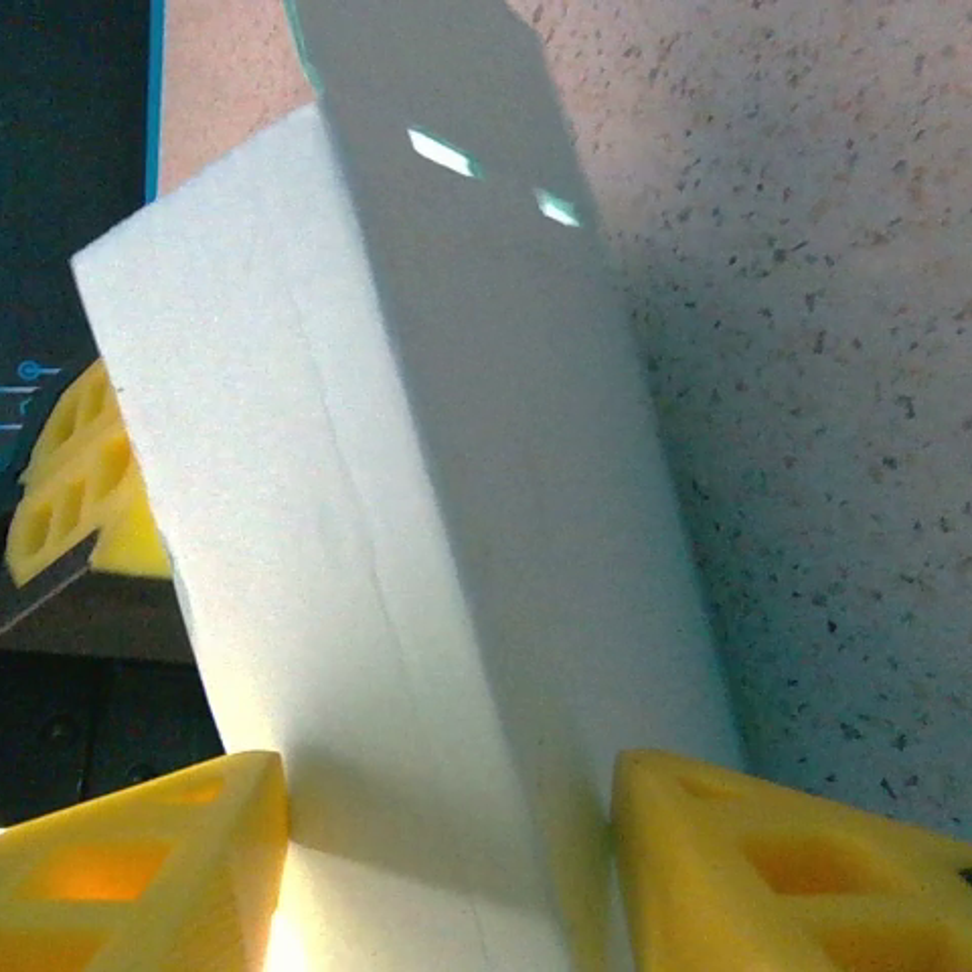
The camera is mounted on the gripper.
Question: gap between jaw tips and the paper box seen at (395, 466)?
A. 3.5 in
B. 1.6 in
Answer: B

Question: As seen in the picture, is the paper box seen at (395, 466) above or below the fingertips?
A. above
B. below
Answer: A

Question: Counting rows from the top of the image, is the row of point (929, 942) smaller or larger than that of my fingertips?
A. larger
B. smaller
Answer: A

